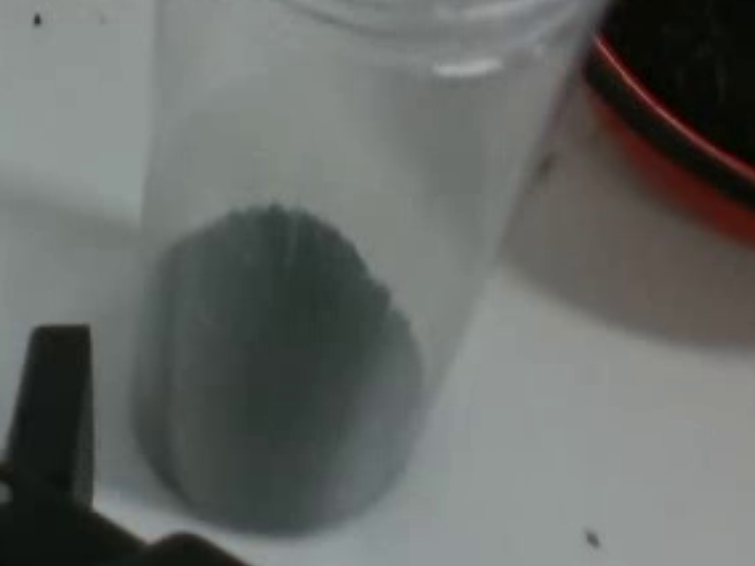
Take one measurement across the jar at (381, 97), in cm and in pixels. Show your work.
Actual size ≈ 5.6 cm
Edges: (157, 27), (535, 145)
Size in pixels = √((535 - 157)² + (145 - 27)²) = 396 px
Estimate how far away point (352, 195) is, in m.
0.228
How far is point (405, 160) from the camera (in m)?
0.219
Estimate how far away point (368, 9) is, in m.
0.195
